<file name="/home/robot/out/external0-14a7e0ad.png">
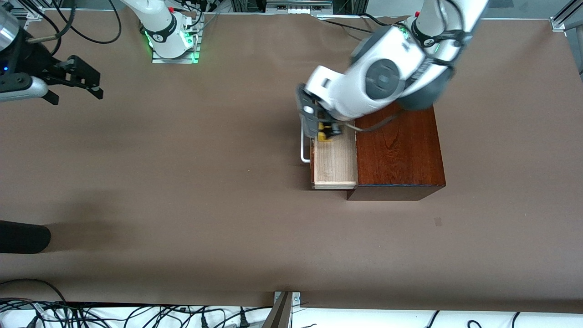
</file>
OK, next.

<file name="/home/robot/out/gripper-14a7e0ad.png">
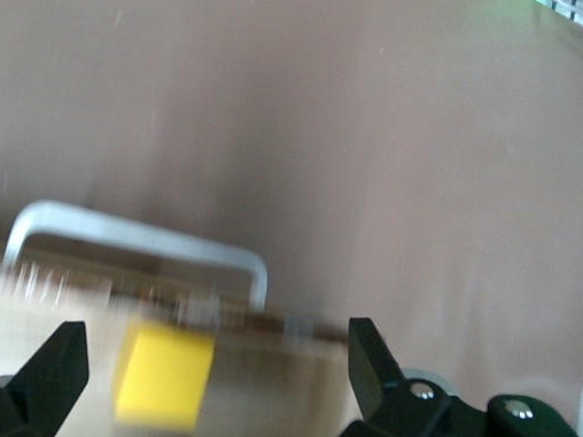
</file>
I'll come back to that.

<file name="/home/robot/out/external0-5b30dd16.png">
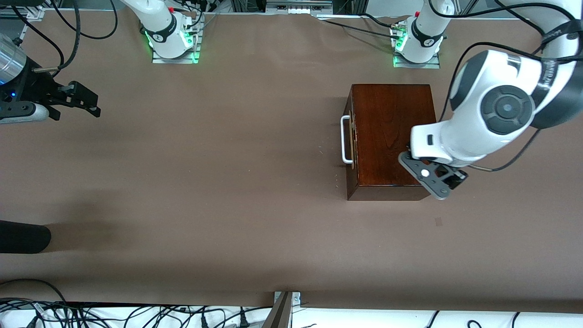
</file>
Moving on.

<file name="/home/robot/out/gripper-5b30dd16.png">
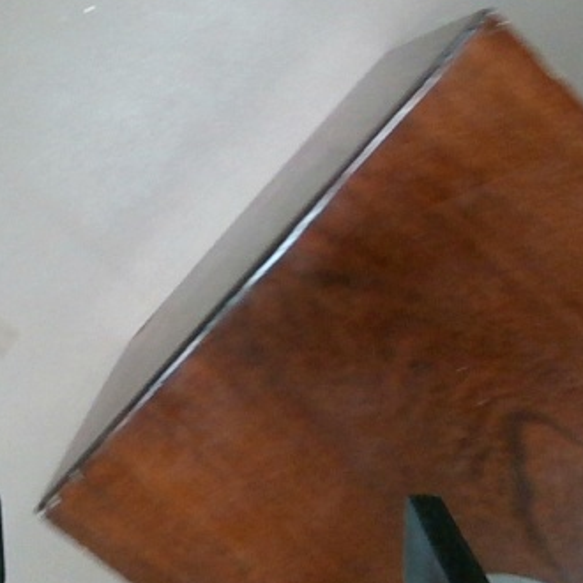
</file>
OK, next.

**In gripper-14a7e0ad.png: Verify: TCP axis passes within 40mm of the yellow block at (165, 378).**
No.

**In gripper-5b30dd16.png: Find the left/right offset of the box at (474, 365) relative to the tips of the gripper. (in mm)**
The TCP must translate sideways to align with the box at (474, 365), by 96mm to the right.

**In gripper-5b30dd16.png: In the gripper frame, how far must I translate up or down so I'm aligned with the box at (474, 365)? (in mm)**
The up/down move of the end effector in its own frame that lines it up with the box at (474, 365) is 15mm up.

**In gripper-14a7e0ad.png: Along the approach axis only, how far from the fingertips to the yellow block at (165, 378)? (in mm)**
The forward distance from the fingertips along the gripper's axis to the yellow block at (165, 378) is 113mm.

